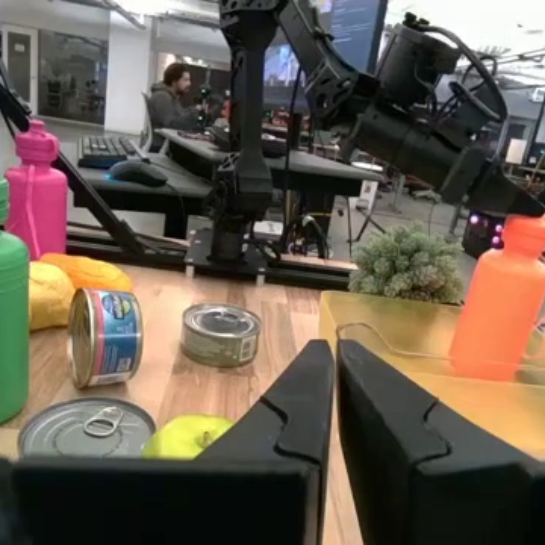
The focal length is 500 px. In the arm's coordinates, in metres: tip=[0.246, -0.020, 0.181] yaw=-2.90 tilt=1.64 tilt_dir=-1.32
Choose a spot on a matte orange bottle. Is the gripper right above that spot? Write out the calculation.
Matte orange bottle: pixel (513, 277)
Going straight down, the gripper lands: below the picture
Offset right in the picture ≈ 0.229 m
Offset up in the picture ≈ 0.371 m
Picture right, in the arm's axes = (cos(yaw), sin(yaw)) = (cos(-2.90), sin(-2.90)) = (-0.971, -0.239)
Picture up, in the arm's axes = (-sin(yaw), cos(yaw)) = (0.239, -0.971)
Move = offset right × picture right + offset up × picture up = 0.229 × (-0.971, -0.239) + 0.371 × (0.239, -0.971) = (-0.134, -0.415) m
New position = tip + move = (0.246, -0.020) + (-0.134, -0.415) = (0.112, -0.435) m
Distance to move = √((-0.134)² + (-0.415)²) = 0.436 m
Lined up (within 0.02 m)? 0.436 ≥ 0.02, so no
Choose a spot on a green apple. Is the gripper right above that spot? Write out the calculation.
Green apple: pixel (186, 436)
Going straight down, the gripper lands: below the picture
Offset right in the picture ≈ -0.048 m
Offset up in the picture ≈ 0.157 m
Picture right, in the arm's axes = (cos(yaw), sin(yaw)) = (cos(-2.90), sin(-2.90)) = (-0.971, -0.239)
Picture up, in the arm's axes = (-sin(yaw), cos(yaw)) = (0.239, -0.971)
Move = offset right × picture right + offset up × picture up = -0.048 × (-0.971, -0.239) + 0.157 × (0.239, -0.971) = (0.084, -0.141) m
New position = tip + move = (0.246, -0.020) + (0.084, -0.141) = (0.330, -0.161) m
Distance to move = √(0.084² + (-0.141)²) = 0.164 m
Lined up (within 0.02 m)? 0.164 ≥ 0.02, so no
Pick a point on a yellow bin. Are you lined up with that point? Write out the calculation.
Yellow bin: pixel (539, 411)
Going straight down, the gripper lands: below the picture
Offset right in the picture ≈ 0.244 m
Offset up in the picture ≈ 0.285 m
Picture right, in the arm's axes = (cos(yaw), sin(yaw)) = (cos(-2.90), sin(-2.90)) = (-0.971, -0.239)
Picture up, in the arm's axes = (-sin(yaw), cos(yaw)) = (0.239, -0.971)
Move = offset right × picture right + offset up × picture up = 0.244 × (-0.971, -0.239) + 0.285 × (0.239, -0.971) = (-0.169, -0.335) m
New position = tip + move = (0.246, -0.020) + (-0.169, -0.335) = (0.077, -0.355) m
Distance to move = √((-0.169)² + (-0.335)²) = 0.375 m
Lined up (within 0.02 m)? 0.375 ≥ 0.02, so no
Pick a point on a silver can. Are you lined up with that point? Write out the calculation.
Silver can: pixel (220, 326)
Going straight down, the gripper lands: below the picture
Offset right in the picture ≈ -0.053 m
Offset up in the picture ≈ 0.383 m
Picture right, in the arm's axes = (cos(yaw), sin(yaw)) = (cos(-2.90), sin(-2.90)) = (-0.971, -0.239)
Picture up, in the arm's axes = (-sin(yaw), cos(yaw)) = (0.239, -0.971)
Move = offset right × picture right + offset up × picture up = -0.053 × (-0.971, -0.239) + 0.383 × (0.239, -0.971) = (0.143, -0.359) m
New position = tip + move = (0.246, -0.020) + (0.143, -0.359) = (0.389, -0.379) m
Distance to move = √(0.143² + (-0.359)²) = 0.386 m
Lined up (within 0.02 m)? 0.386 ≥ 0.02, so no
